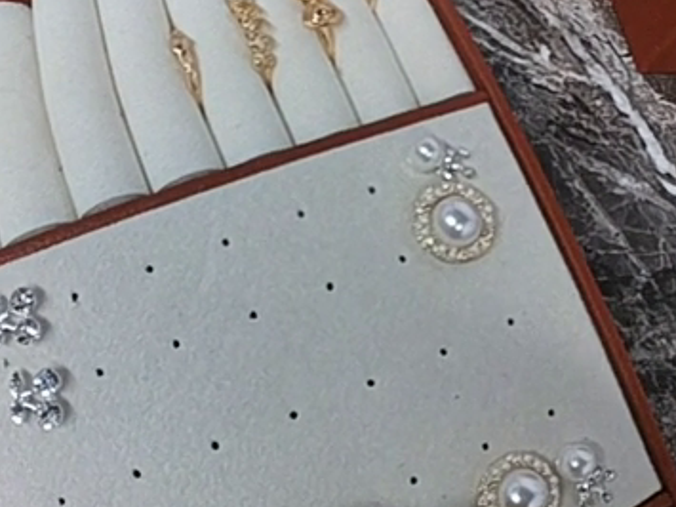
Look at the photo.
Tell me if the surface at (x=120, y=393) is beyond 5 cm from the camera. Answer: Yes
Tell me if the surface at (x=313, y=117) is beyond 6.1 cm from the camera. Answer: Yes
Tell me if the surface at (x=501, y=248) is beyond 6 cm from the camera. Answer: Yes
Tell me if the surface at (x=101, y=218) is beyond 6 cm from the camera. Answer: Yes
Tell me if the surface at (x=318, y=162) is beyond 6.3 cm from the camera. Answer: Yes
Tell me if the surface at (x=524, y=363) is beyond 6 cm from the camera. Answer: Yes
